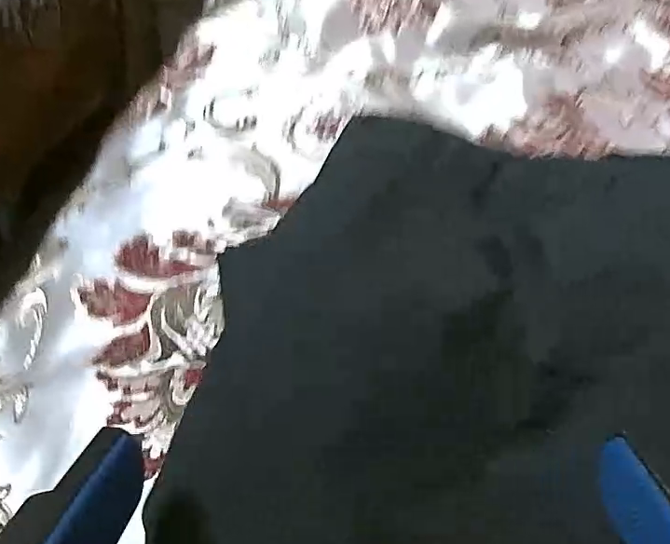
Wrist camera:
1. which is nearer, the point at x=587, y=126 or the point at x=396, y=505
the point at x=396, y=505
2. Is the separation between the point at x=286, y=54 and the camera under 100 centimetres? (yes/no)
yes
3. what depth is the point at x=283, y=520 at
~12.7 centimetres
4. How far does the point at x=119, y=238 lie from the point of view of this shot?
~30.9 centimetres
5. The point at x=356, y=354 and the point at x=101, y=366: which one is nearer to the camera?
the point at x=356, y=354
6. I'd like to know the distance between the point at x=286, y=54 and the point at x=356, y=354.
~38.1 centimetres
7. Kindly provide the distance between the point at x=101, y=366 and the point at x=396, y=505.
~16.2 centimetres
